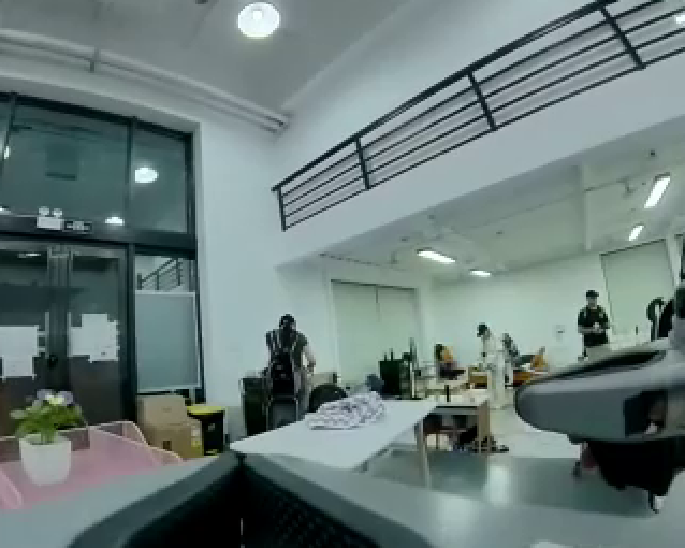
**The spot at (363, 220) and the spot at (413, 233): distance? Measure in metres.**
0.75 m

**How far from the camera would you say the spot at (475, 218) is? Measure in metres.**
4.08 m

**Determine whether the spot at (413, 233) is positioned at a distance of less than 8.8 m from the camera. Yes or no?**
yes

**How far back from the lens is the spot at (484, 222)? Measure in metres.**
4.29 m

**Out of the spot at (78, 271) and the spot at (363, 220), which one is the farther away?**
the spot at (363, 220)

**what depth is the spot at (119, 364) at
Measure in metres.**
2.87 m

